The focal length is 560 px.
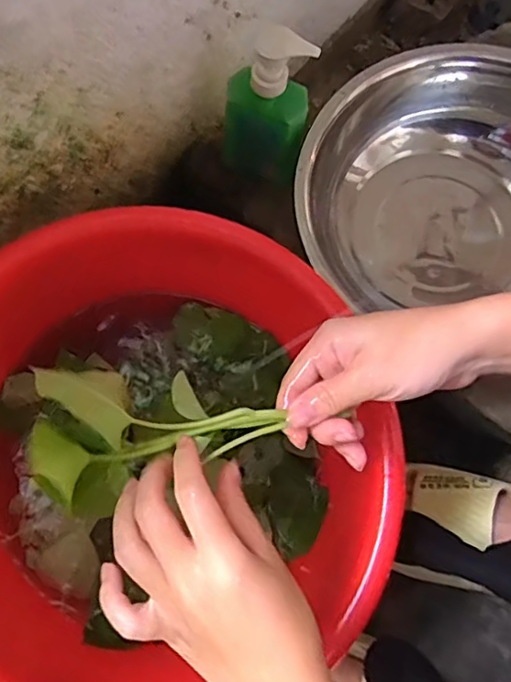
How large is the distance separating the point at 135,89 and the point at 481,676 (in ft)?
2.092

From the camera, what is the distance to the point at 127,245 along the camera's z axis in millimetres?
440

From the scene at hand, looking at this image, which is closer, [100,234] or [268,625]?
[268,625]

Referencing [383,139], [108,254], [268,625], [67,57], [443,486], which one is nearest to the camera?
[268,625]

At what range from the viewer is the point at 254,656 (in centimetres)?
26.9

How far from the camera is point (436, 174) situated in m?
0.694

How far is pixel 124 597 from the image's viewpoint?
27.8 cm

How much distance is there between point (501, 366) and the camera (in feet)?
1.063

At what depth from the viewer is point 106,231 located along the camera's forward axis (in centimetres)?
42.1

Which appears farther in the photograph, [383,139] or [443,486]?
[383,139]

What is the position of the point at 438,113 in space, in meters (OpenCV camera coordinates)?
(0.204, -0.262, 0.636)

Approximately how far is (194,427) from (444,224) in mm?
494

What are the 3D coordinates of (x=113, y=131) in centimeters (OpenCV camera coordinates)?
(-13.9, -20.4, 50.6)

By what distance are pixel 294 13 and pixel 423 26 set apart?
36.3cm

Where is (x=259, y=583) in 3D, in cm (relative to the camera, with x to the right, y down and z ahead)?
(-0.1, 11.0, 27.3)

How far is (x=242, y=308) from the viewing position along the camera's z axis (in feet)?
1.728

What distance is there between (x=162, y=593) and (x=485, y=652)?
44.8 centimetres

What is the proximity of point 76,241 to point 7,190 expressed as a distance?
8.7 centimetres

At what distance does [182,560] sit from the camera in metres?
0.270

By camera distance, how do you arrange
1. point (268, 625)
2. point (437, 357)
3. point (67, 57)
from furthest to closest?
point (67, 57), point (437, 357), point (268, 625)

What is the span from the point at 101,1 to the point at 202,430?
0.313 m

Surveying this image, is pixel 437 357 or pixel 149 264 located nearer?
pixel 437 357

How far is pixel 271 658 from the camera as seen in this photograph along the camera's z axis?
0.885 feet
